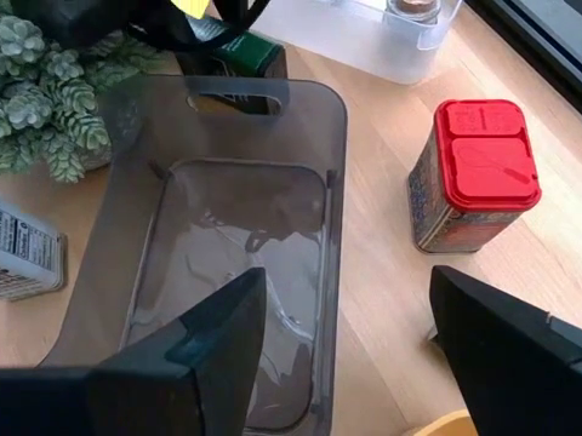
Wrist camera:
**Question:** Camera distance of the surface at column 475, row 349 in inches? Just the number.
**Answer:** 3.2

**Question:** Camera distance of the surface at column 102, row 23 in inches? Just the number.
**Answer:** 7.6

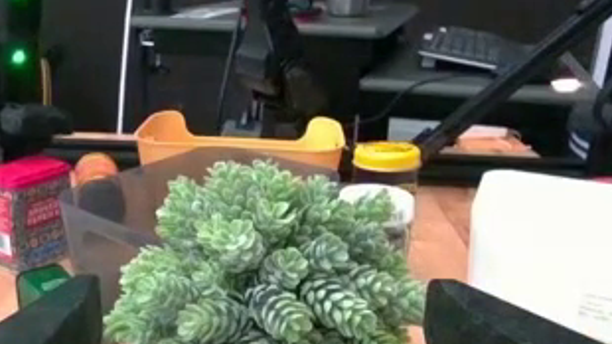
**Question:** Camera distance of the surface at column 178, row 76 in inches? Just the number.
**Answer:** 44.4

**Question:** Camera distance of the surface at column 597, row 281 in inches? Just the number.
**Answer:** 17.0

